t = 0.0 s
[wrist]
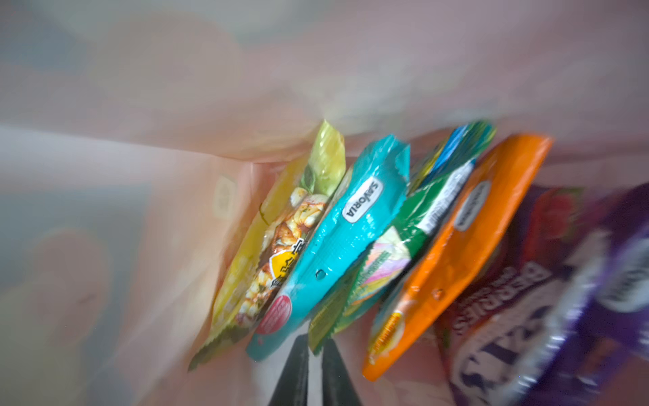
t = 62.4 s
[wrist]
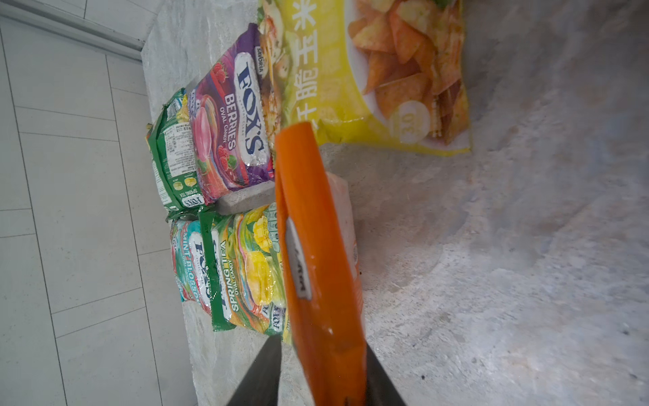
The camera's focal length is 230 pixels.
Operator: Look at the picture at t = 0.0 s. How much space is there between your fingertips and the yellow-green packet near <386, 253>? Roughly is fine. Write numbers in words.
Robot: six centimetres
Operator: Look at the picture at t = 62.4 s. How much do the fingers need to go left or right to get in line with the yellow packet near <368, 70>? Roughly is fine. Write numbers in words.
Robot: right: three centimetres
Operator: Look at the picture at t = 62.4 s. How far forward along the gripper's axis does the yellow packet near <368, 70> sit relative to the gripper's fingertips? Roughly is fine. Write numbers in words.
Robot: eight centimetres
